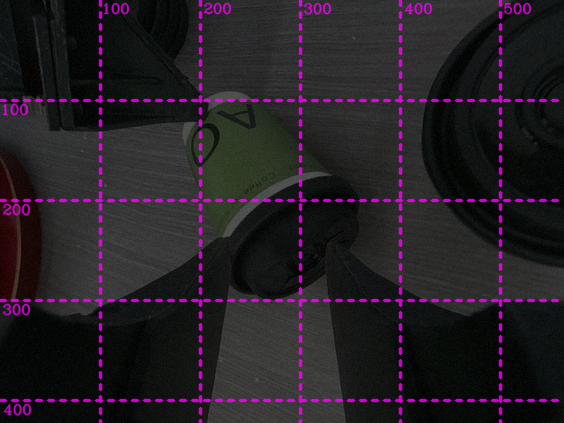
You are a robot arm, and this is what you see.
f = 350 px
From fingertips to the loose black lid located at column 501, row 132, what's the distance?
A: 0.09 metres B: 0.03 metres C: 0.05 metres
A
